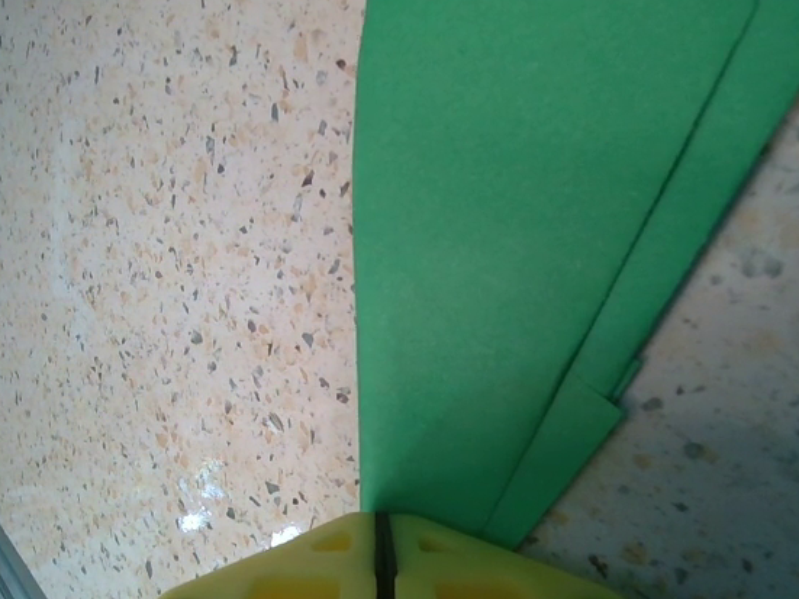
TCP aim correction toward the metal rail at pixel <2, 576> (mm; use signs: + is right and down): (-168, +135)
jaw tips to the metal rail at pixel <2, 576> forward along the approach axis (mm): 106
